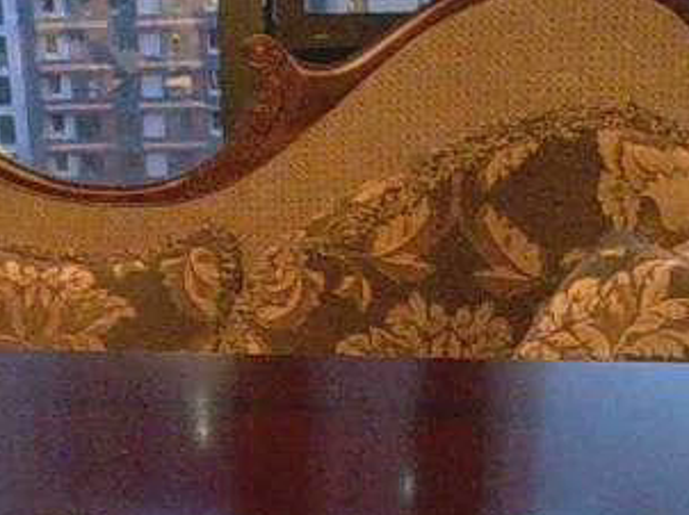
Q: Give me the range from the camera to the spot at pixel (14, 78). No need to be exact. Tell me briefly.
A: The depth of the spot at pixel (14, 78) is 232 cm.
Q: From this vantage point, how far off is the spot at pixel (295, 99)? No need to be exact. Tell me briefly.
A: The spot at pixel (295, 99) sits 157 cm from the camera.
Q: Is the spot at pixel (350, 117) nearer to the camera than the spot at pixel (491, 165), or the other way round? Use a full sentence.
A: Of the spot at pixel (491, 165) and the spot at pixel (350, 117), nearest the camera position is the spot at pixel (491, 165).
Q: how far is it the spot at pixel (407, 299) to the spot at pixel (491, 165)
No need to be exact. Use a full sentence.
A: The actual distance between the spot at pixel (407, 299) and the spot at pixel (491, 165) is close to 22 cm.
Q: Distance of the spot at pixel (295, 99) relative to the spot at pixel (10, 329)? No need to be exact. Use a full sentence.
A: The direct distance between the spot at pixel (10, 329) and the spot at pixel (295, 99) works out to 62 cm.
Q: At what distance from the camera does the spot at pixel (407, 299) appear? No need to be exact. Use a full sentence.
A: The spot at pixel (407, 299) has a depth from the camera of 131 cm.
Q: distance camera the spot at pixel (140, 311)
No need to be exact. Use a full sentence.
A: Looking through the camera, the spot at pixel (140, 311) is about 139 cm away.
Q: How far is the spot at pixel (10, 329) from where the picture was taken? No need to be exact. Use a full sentence.
A: In camera coordinates, the spot at pixel (10, 329) has a depth of 137 cm.
